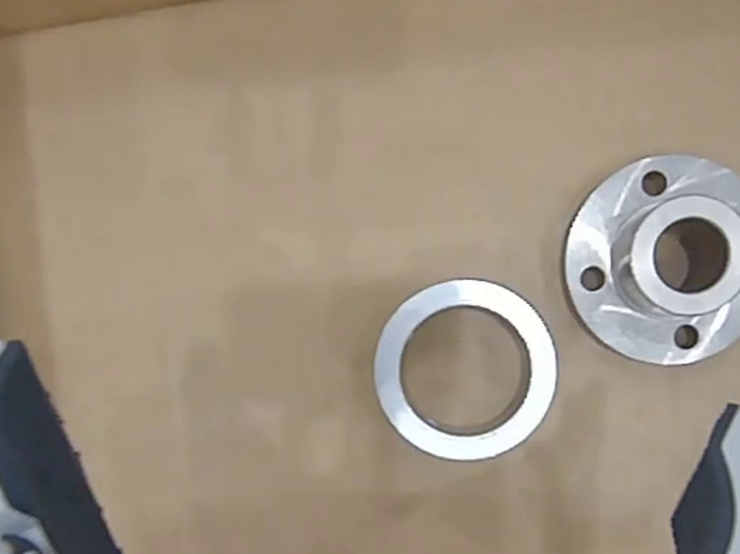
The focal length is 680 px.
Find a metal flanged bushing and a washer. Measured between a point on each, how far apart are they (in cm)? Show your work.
Metal flanged bushing: pixel (685, 300), depth: about 16.6 cm
Washer: pixel (494, 300), depth: about 17.9 cm
Offset across the image: about 4.5 cm
Depth offset = 17.9 - 16.6 = 1.3 cm
Distance = sqrt(offset across the image^2 + depth offset^2) = sqrt(4.5^2 + 1.3^2) = 4.7 cm
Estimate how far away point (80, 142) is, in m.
0.204
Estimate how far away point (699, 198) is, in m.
0.163
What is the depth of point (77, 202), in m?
0.205
